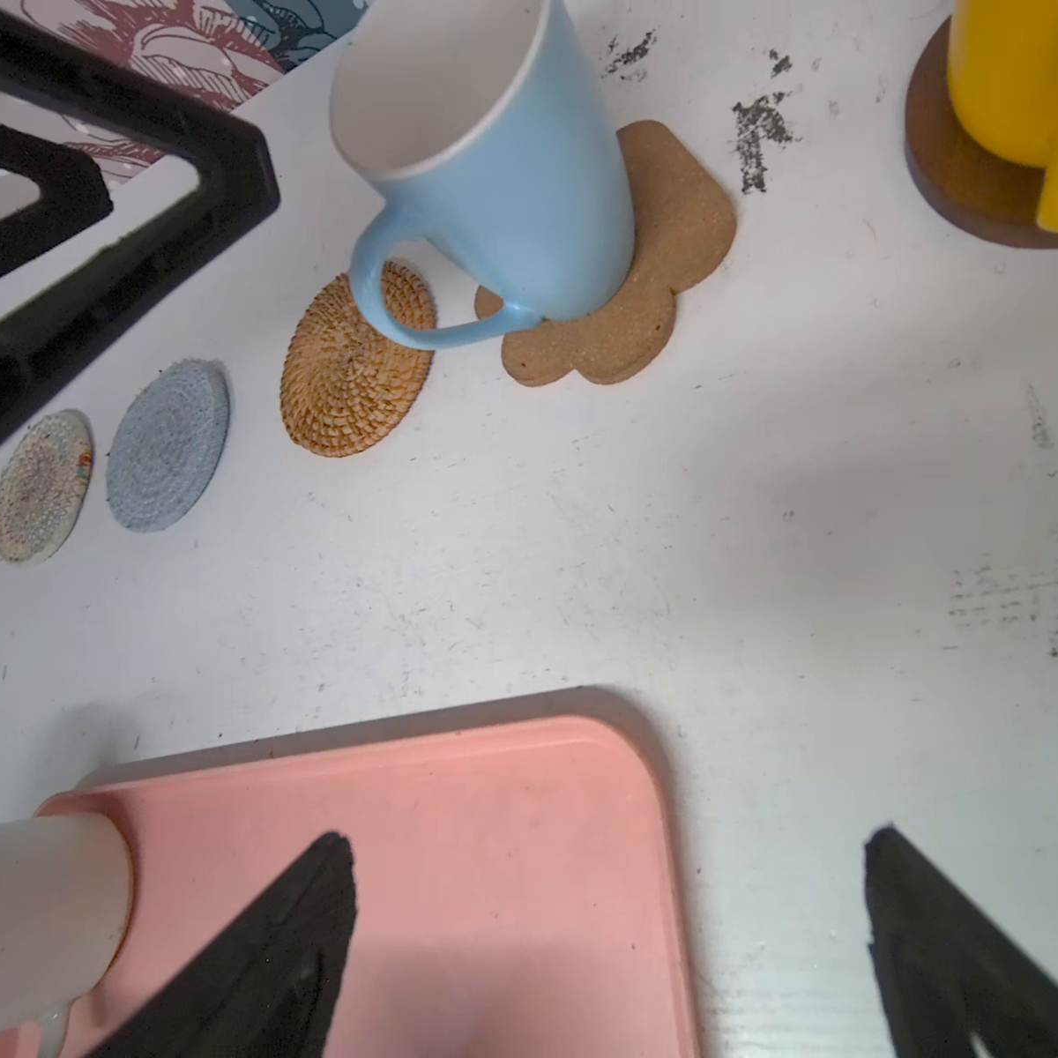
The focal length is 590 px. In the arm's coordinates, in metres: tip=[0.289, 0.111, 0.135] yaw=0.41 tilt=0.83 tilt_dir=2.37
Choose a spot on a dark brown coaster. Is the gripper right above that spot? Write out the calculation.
Dark brown coaster: at (979, 189)
Where the gripper would land: (747, 782)
Gap right in the image: about 0.096 m
Gap up in the image: about 0.187 m
Image right, in the arm's axes = (cos(yaw), sin(yaw)) = (cos(0.41), sin(0.41)) = (0.917, 0.399)
Image up, in the arm's axes = (-sin(yaw), cos(yaw)) = (-0.399, 0.917)
Move = gap right * image right + gap up * image up = 0.096 * (0.917, 0.399) + 0.187 * (-0.399, 0.917) = (0.013, 0.210) m
Target = tip + move = (0.289, 0.111) + (0.013, 0.210) = (0.302, 0.321) m
Length of the move = sqrt(0.013^2 + 0.210^2) = 0.210 m
Lined up (within 0.02 m)? 0.210 >= 0.02, so no
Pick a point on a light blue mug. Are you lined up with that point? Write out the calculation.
Light blue mug: at (520, 207)
Where the gripper would land: (747, 782)
Gap right in the image: about -0.048 m
Gap up in the image: about 0.170 m
Image right, in the arm's axes = (cos(yaw), sin(yaw)) = (cos(0.41), sin(0.41)) = (0.917, 0.399)
Image up, in the arm's axes = (-sin(yaw), cos(yaw)) = (-0.399, 0.917)
Move = gap right * image right + gap up * image up = -0.048 * (0.917, 0.399) + 0.170 * (-0.399, 0.917) = (-0.112, 0.137) m
Target = tip + move = (0.289, 0.111) + (-0.112, 0.137) = (0.177, 0.248) m
Length of the move = sqrt((-0.112)^2 + 0.137^2) = 0.177 m
Lined up (within 0.02 m)? 0.177 >= 0.02, so no
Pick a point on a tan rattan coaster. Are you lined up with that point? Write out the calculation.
Tan rattan coaster: at (356, 376)
Where the gripper would land: (747, 782)
Gap right in the image: about -0.197 m
Gap up in the image: about 0.184 m
Image right, in the arm's axes = (cos(yaw), sin(yaw)) = (cos(0.41), sin(0.41)) = (0.917, 0.399)
Image up, in the arm's axes = (-sin(yaw), cos(yaw)) = (-0.399, 0.917)
Move = gap right * image right + gap up * image up = -0.197 * (0.917, 0.399) + 0.184 * (-0.399, 0.917) = (-0.254, 0.090) m
Target = tip + move = (0.289, 0.111) + (-0.254, 0.090) = (0.035, 0.201) m
Length of the move = sqrt((-0.254)^2 + 0.090^2) = 0.269 m
Lined up (within 0.02 m)? 0.269 >= 0.02, so no
